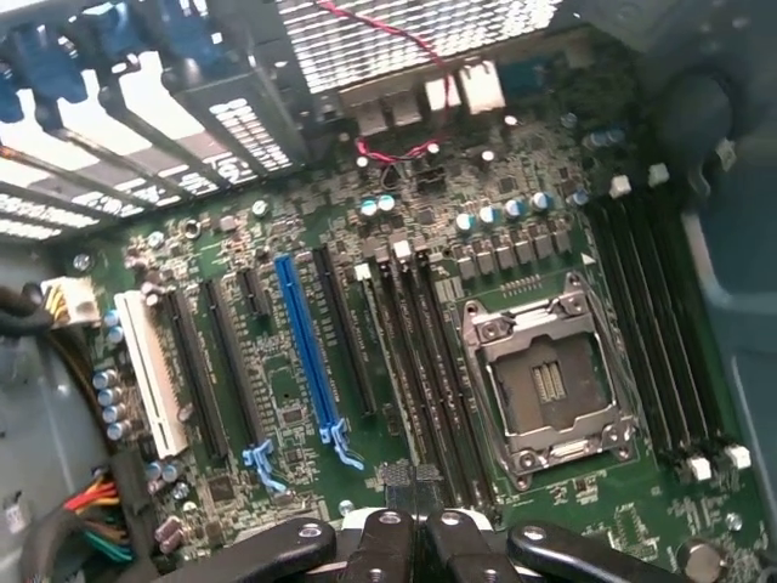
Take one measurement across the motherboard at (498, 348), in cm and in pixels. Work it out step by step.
Real span ≈ 31.1 cm
Edge pixels: (137, 448), (699, 294)
Apparent span = √((699 - 137)² + (448 - 294)²) = 583 px
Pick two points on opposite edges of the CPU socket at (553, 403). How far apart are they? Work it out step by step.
Real span ≈ 8.4 cm
Edge pixels: (527, 305), (569, 460)
Apparent span = √((569 - 527)² + (460 - 305)²) = 161 px
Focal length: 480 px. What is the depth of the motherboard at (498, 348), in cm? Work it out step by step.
Depth = focal length · real span / apparent span = 480 · 31.1 / 583 = 25.6 cm
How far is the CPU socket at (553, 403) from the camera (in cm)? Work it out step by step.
Depth = focal length · real span / apparent span = 480 · 8.4 / 161 = 25.0 cm
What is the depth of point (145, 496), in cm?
24.5
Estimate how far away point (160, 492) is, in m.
0.254
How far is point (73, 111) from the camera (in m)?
0.147
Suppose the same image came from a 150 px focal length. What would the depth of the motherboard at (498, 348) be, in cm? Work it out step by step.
Depth = focal length · real span / apparent span = 150 · 31.1 / 583 = 8.0 cm
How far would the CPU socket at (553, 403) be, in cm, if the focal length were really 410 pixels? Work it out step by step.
Depth = focal length · real span / apparent span = 410 · 8.4 / 161 = 21.4 cm
